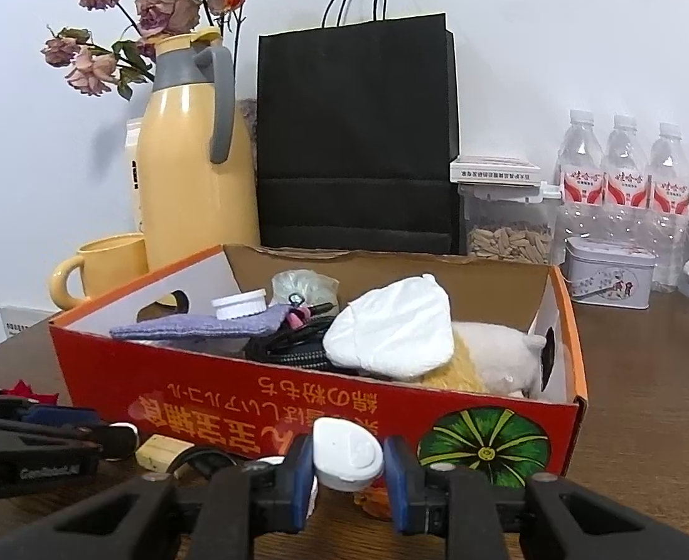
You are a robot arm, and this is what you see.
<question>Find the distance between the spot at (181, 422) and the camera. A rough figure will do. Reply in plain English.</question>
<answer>0.25 m or so.</answer>
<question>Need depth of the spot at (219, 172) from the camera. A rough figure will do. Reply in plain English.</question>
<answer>Approximately 0.47 m.</answer>
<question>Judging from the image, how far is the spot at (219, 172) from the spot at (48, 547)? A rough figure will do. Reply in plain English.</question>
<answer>I'd say 0.46 m.</answer>
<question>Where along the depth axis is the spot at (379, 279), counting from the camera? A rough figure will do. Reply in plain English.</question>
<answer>It's about 0.42 m away.</answer>
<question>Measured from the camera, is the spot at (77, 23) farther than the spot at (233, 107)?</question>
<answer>yes</answer>
